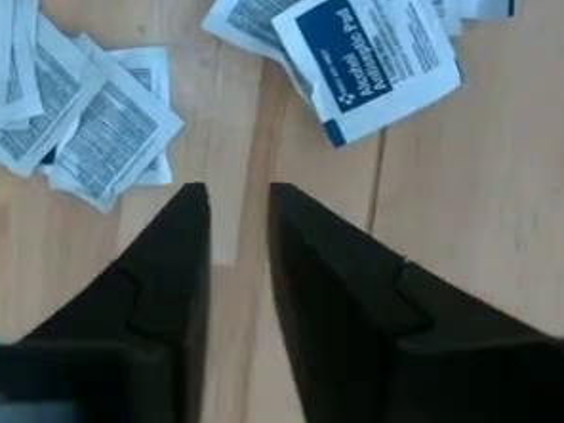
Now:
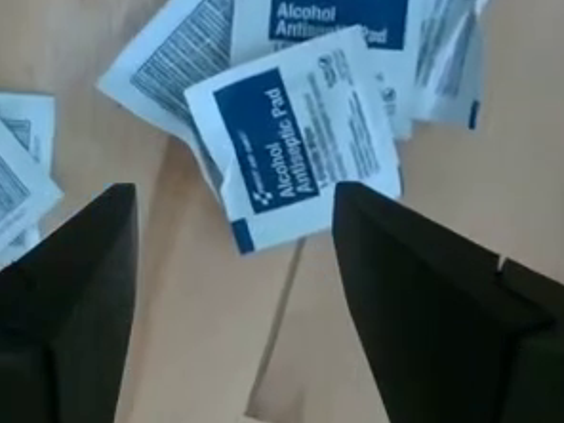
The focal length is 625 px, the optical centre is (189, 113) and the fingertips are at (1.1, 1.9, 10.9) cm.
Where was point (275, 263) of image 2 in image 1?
[365, 150]
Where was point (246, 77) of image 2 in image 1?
[319, 3]
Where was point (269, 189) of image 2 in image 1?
[351, 91]
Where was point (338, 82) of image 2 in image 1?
out of view
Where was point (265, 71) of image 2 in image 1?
out of view
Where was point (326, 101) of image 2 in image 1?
[387, 13]
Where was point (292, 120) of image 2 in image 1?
[361, 32]
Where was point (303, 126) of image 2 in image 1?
[372, 36]
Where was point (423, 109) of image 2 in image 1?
[469, 9]
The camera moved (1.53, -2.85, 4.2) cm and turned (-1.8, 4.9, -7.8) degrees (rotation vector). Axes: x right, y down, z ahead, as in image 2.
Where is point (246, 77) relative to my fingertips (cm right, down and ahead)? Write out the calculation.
In image 1: (319, 3)
Lens distortion: small
With the camera's turn undone = (319, 3) rotated by (1.8, -4.9, 7.8) degrees = (280, -1)
Parallax in y = -1 - 77 = -78 px
Pixels from centre = -1 - 113 = -114 px
Depth = (focal length * move down - pixels from centre * move ahead) / parallax = (625 * (-2.85) - (-114) * 4.2) / (-78) = (-1781.25 - (-478.8)) / (-78) = -1302.45 / (-78) = 16.7 cm
Right of the camera = (x - centre x) * depth / focal length = (246 - 189) * 16.7 / 625 = 1.5 cm
Down from the camera = (y - centre y) * depth / focal length = (77 - 113) * 16.7 / 625 = -1.0 cm
Offset = (right, down, depth) - fingertips = (1.5, -1.0, 16.7) - (1.1, 1.9, 10.9) = (0.4, -2.9, 5.8) cm
Between the fingers? no
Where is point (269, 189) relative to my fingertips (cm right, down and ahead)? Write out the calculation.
In image 1: (351, 91)
Lens distortion: small
With the camera's turn undone = (351, 91) rotated by (1.8, -4.9, 7.8) degrees = (298, 90)
Parallax in y = 90 - 189 = -99 px
Pixels from centre = 90 - 113 = -23 px
Depth = (focal length * move down - pixels from centre * move ahead) / parallax = (625 * (-2.85) - (-23) * 4.2) / (-99) = (-1781.25 - (-96.6)) / (-99) = -1684.65 / (-99) = 17.0 cm
Right of the camera = (x - centre x) * depth / focal length = (269 - 189) * 17.0 / 625 = 2.2 cm
Down from the camera = (y - centre y) * depth / focal length = (189 - 113) * 17.0 / 625 = 2.1 cm
Offset = (right, down, depth) - fingertips = (2.2, 2.1, 17.0) - (1.1, 1.9, 10.9) = (1.1, 0.2, 6.1) cm
Between the fingers? no
